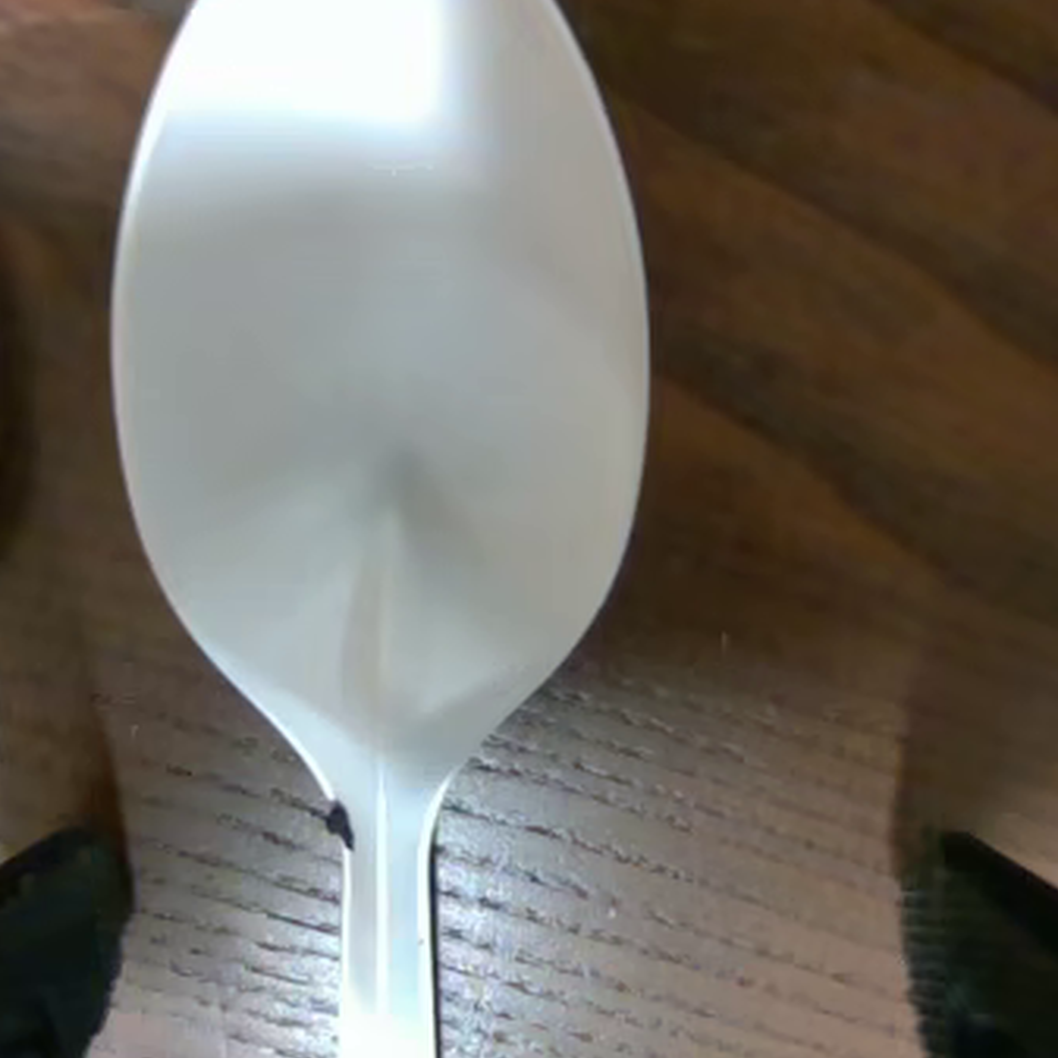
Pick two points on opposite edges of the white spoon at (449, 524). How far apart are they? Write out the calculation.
Actual size ≈ 3.6 cm
Endpoints: (139, 524), (626, 524)
Size in pixels = 626 - 139 = 487 px
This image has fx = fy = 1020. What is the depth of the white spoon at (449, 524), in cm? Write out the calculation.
Depth = focal length * actual size / size in pixels = 1020 * 3.6 / 487 = 7.5 cm
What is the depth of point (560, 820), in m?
0.10
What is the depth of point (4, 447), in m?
0.08
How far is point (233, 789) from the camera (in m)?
0.10
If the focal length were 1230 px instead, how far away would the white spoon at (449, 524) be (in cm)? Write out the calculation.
Depth = focal length * actual size / size in pixels = 1230 * 3.6 / 487 = 9.1 cm
